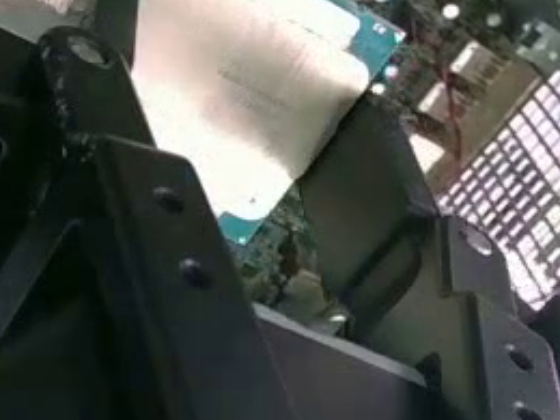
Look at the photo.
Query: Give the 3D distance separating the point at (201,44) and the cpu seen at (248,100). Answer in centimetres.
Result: Around 1.4 centimetres, point to point.
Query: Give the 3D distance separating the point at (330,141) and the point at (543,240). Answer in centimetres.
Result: Around 12.3 centimetres, point to point.
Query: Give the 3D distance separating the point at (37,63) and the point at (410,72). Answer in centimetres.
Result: Around 22.5 centimetres, point to point.
